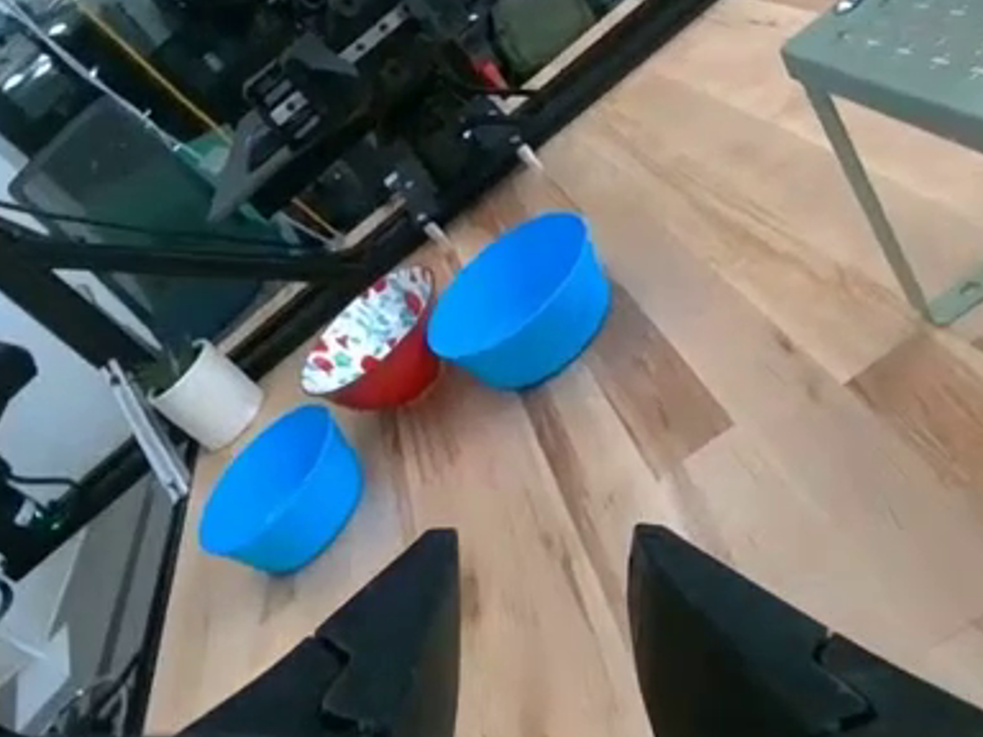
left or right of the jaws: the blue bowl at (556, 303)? right
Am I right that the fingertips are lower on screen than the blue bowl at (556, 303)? yes
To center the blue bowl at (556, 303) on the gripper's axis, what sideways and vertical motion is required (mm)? right by 38mm; down by 46mm
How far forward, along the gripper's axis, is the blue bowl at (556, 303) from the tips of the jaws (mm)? 358mm
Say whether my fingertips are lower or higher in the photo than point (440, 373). lower
